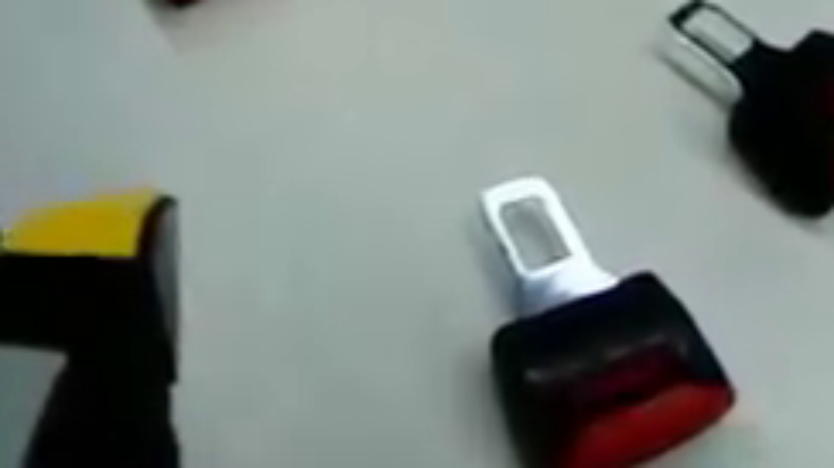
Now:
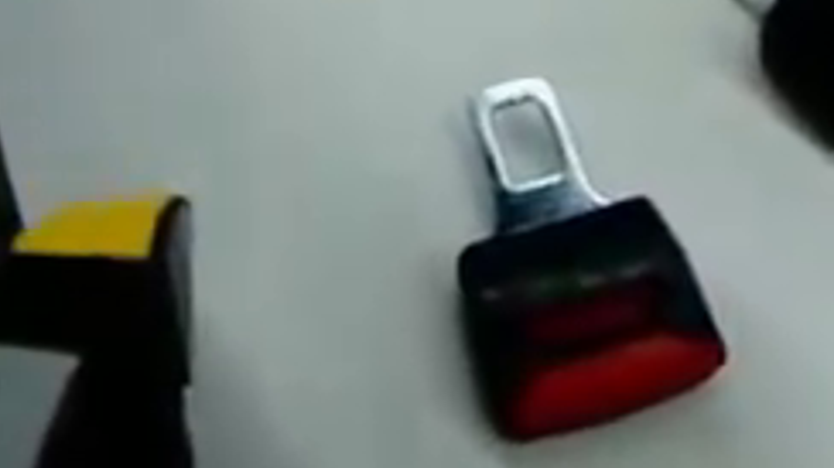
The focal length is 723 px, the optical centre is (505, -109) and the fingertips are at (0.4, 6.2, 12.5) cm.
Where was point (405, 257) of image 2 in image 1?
[434, 347]
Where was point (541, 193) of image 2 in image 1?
[553, 277]
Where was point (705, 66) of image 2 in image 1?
[681, 153]
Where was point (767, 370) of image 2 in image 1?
[769, 412]
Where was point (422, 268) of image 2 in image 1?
[452, 354]
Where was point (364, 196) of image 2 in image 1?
[388, 293]
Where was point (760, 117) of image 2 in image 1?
[734, 194]
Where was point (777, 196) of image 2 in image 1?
[757, 262]
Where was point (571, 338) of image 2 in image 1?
[605, 396]
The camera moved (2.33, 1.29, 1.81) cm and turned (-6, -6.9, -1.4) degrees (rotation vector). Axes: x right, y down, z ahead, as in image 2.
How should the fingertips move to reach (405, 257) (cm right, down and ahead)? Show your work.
Same point in image 1: (434, 347)
Lens distortion: noticeable, but triangulation still works here
Without the rotation = (434, 347) rotated by (6, 6.9, 1.4) degrees = (513, 245)
Parallax in x = 513 − 405 = 108 px
Pixels from centre = 513 − 505 = 8 px
Depth = (focal length × move right − pixels from centre × move ahead) / parallax = (723 × 2.33 − 8 × 1.81) / 108 = (1684.59 − 14.48) / 108 = 1670.11 / 108 = 15.5 cm
Right of the camera ≈ -2.4 cm
Down from the camera ≈ 8.7 cm
Offset = (right, down, depth) − fingertips = (-2.4, 8.7, 15.5) − (0.4, 6.2, 12.5) = (-2.8, 2.5, 3.0) cm
Would closing now pinch that exact spot? no
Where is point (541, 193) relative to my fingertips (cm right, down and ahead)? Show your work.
Same point in image 1: (553, 277)
Lens distortion: noticeable, but triangulation still works here
Without the rotation = (553, 277) rotated by (6, 6.9, 1.4) degrees = (629, 191)
Parallax in x = 629 − 541 = 88 px
Pixels from centre = 629 − 505 = 124 px
Depth = (focal length × move right − pixels from centre × move ahead) / parallax = (723 × 2.33 − 124 × 1.81) / 88 = (1684.59 − 224.44) / 88 = 1460.15 / 88 = 16.6 cm
Right of the camera ≈ 0.9 cm
Down from the camera ≈ 7.4 cm
Offset = (right, down, depth) − fingertips = (0.9, 7.4, 16.6) − (0.4, 6.2, 12.5) = (0.5, 1.2, 4.1) cm
Would closing now pinch that exact spot? no
